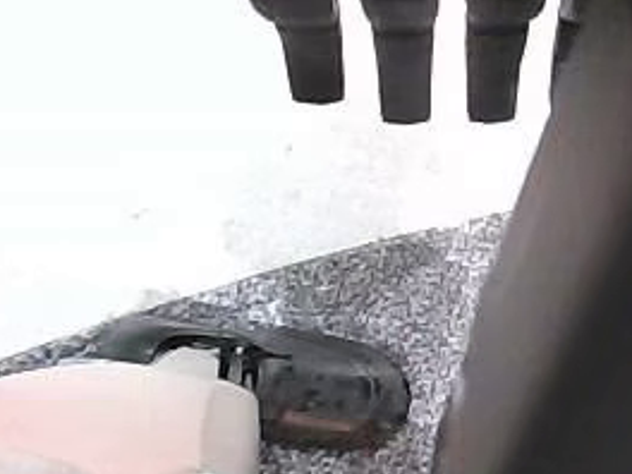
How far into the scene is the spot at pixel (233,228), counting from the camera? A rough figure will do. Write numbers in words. twenty-one inches
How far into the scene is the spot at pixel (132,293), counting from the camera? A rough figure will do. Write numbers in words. twenty inches
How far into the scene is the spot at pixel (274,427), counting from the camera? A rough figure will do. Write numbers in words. eighteen inches
